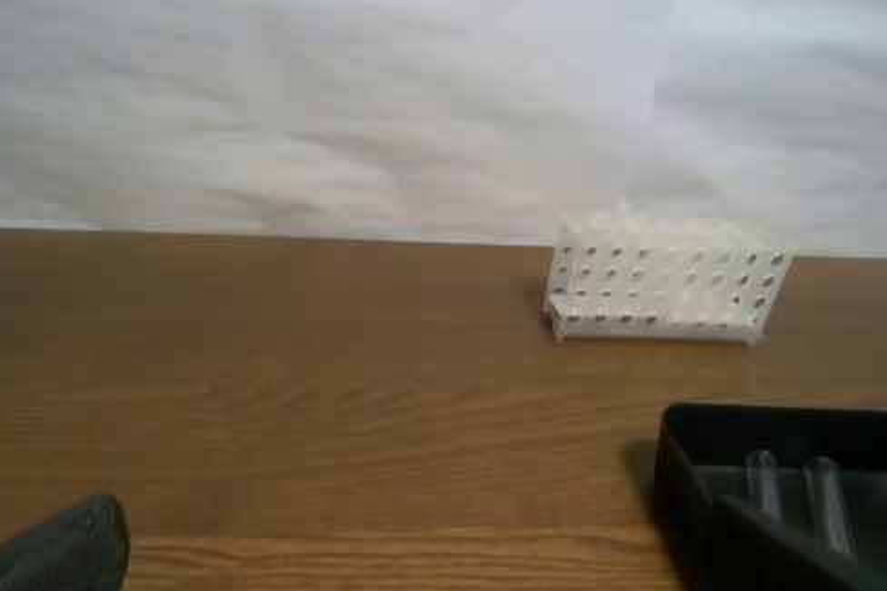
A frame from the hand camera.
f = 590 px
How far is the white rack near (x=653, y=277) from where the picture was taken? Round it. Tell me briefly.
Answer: Its depth is about 0.47m.
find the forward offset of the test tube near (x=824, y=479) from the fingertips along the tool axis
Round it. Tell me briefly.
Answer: I'd say 0.22m.
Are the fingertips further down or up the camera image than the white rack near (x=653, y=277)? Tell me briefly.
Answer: The fingertips are further down in the camera image.
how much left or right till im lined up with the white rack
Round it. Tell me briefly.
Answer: From here, 0.17m right.
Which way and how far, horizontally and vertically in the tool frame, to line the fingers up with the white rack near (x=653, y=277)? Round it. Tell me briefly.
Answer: It's 0.17m right and 0.11m down.
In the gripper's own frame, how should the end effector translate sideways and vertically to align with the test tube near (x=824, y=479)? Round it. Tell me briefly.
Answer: It's 0.24m right and 0.18m down.
